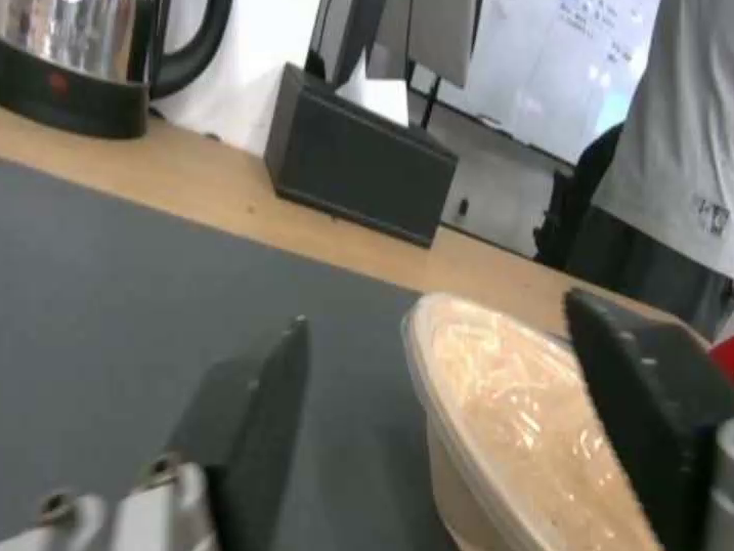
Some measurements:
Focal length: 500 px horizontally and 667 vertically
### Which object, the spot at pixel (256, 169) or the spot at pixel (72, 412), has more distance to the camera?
spot at pixel (256, 169)

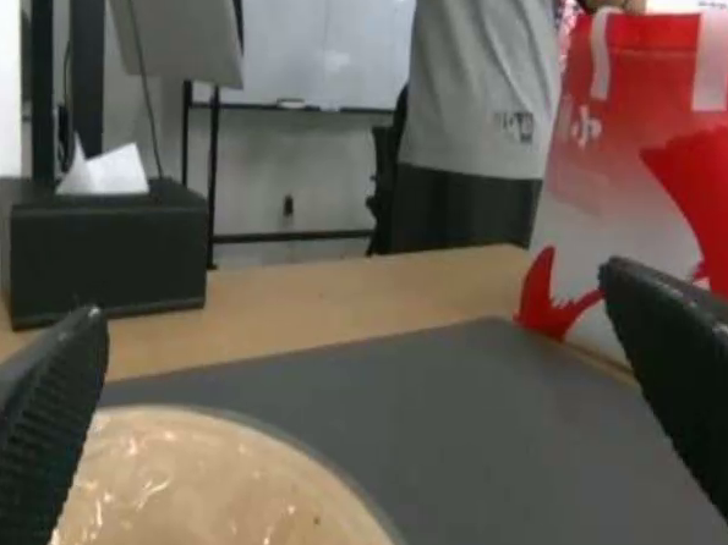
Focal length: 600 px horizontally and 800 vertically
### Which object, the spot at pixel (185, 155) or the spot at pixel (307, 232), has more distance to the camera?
spot at pixel (307, 232)

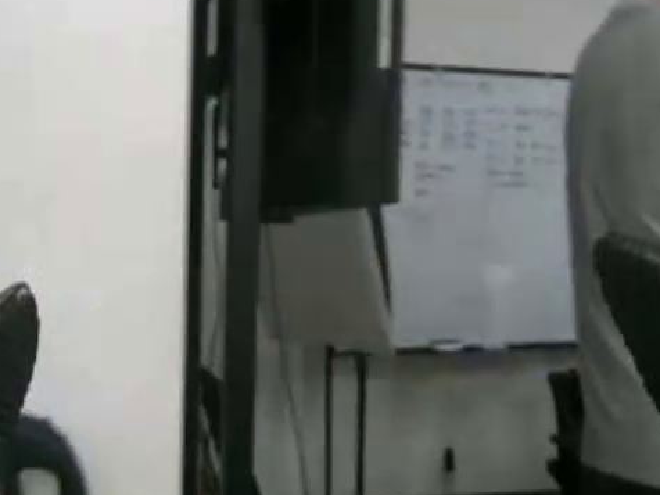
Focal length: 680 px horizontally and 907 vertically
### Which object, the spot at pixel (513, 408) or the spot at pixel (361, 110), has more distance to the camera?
spot at pixel (513, 408)

